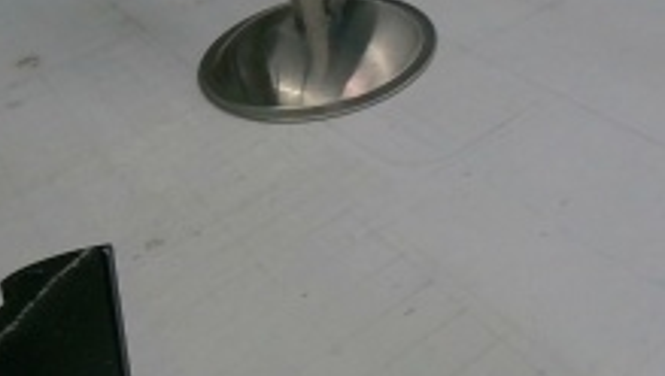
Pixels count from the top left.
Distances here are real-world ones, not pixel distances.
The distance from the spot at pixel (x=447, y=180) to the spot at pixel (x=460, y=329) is 0.086 meters.
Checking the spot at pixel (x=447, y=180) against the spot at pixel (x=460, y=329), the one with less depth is the spot at pixel (x=460, y=329).
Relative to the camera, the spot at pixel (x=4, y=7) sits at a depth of 0.556 meters.
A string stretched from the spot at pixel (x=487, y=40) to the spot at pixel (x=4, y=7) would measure 0.394 meters.
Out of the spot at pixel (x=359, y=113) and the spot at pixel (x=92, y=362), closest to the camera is the spot at pixel (x=92, y=362).
